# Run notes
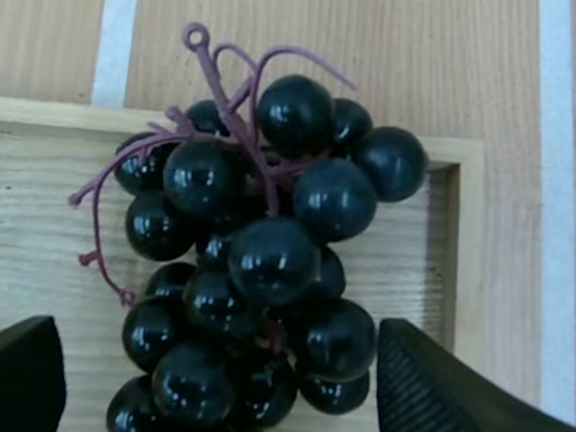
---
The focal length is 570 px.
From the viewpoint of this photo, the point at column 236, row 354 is 5.8 in away.
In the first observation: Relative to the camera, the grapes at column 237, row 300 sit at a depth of 5.6 in.
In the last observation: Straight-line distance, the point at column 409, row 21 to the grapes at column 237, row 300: 5.1 in.
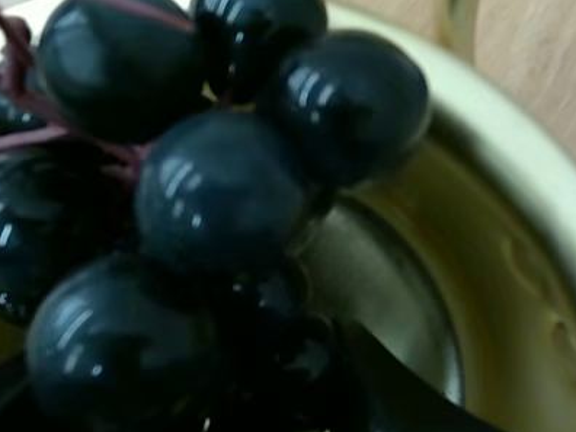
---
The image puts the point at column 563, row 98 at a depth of 6.0 in.
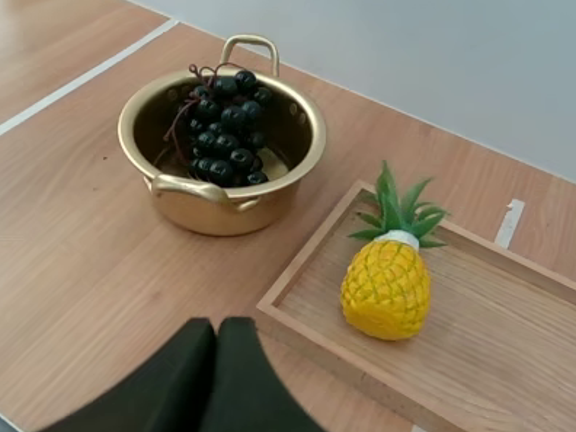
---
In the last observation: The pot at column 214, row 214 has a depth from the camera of 16.8 in.
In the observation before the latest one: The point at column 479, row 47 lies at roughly 6.2 in from the camera.
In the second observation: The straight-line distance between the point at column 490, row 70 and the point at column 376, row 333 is 3.1 in.
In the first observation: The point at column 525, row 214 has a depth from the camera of 7.9 in.
